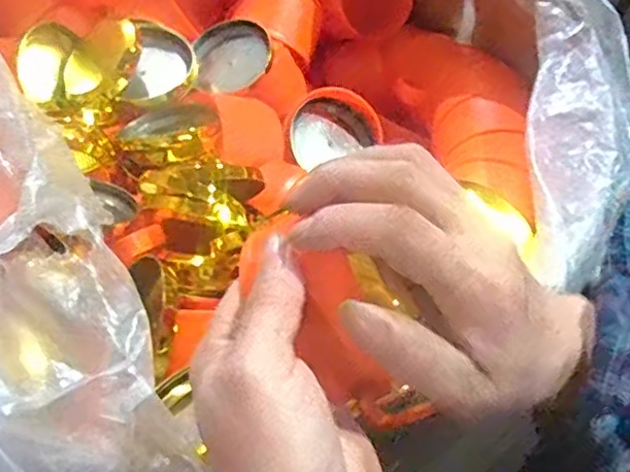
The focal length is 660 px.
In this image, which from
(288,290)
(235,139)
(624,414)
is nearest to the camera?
(288,290)

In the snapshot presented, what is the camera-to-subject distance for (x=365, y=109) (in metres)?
0.591

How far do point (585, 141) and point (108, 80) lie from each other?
0.376m

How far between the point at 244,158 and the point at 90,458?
0.280 m

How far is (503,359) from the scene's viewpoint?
25.9 centimetres

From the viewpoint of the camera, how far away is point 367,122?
23.58 inches

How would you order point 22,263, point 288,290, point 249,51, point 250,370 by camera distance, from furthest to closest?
point 249,51
point 22,263
point 288,290
point 250,370

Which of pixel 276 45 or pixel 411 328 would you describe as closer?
pixel 411 328

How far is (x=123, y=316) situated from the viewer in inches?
13.39

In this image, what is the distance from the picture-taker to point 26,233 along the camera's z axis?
33.8 cm

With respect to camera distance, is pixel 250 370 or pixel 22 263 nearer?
pixel 250 370

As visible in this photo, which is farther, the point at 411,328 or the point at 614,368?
the point at 614,368

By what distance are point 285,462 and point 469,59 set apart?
1.520ft

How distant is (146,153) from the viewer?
1.692 ft

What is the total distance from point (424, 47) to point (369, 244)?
44.5 cm

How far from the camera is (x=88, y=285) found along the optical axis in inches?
13.37

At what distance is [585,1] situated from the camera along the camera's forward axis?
470 millimetres

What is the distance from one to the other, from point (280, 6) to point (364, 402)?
17.90 inches

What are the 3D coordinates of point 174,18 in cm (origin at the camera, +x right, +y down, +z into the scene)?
(-12.9, -20.1, 59.8)

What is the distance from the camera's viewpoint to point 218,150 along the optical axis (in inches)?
20.59

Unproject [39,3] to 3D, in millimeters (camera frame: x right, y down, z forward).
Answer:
(-265, -224, 615)

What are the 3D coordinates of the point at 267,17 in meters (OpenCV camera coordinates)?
(-0.047, -0.218, 0.650)
